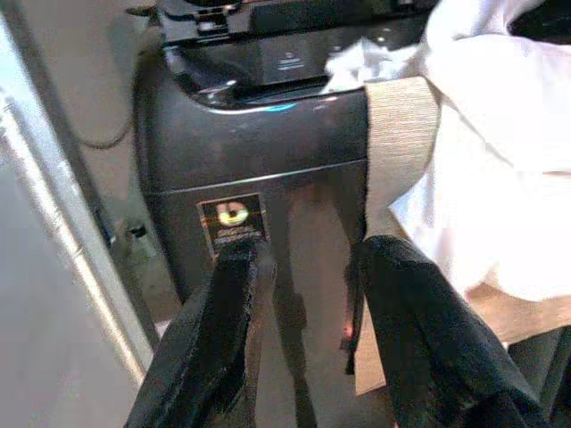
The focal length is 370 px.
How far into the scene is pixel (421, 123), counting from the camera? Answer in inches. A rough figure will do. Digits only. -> 10
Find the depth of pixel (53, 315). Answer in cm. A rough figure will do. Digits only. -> 21
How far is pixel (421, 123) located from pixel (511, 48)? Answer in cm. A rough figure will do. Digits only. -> 8
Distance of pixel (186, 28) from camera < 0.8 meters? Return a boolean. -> true
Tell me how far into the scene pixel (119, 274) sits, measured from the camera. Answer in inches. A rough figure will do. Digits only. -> 10
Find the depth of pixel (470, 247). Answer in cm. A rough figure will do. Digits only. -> 29
